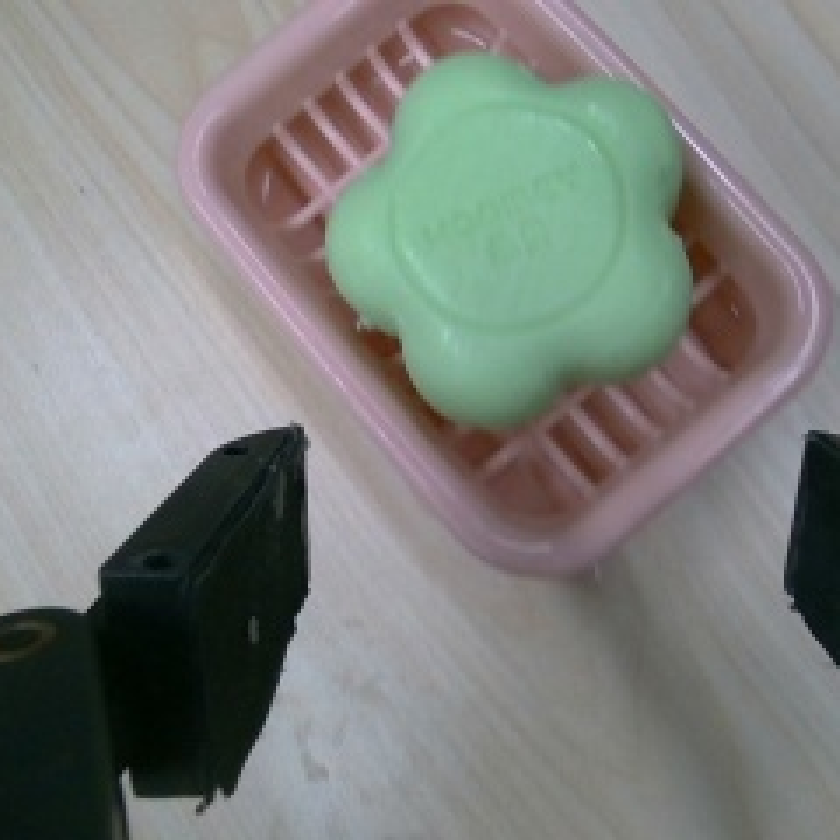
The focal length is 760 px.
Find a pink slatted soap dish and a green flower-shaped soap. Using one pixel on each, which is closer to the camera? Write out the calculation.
Pink slatted soap dish: at (768, 299), depth: about 14.8 cm
Green flower-shaped soap: at (512, 239), depth: about 12.5 cm
Compare the depths: 12.5 < 14.8
Closer: green flower-shaped soap
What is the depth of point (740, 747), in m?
0.164
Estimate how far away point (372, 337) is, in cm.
15.6
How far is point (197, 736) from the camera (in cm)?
6.9
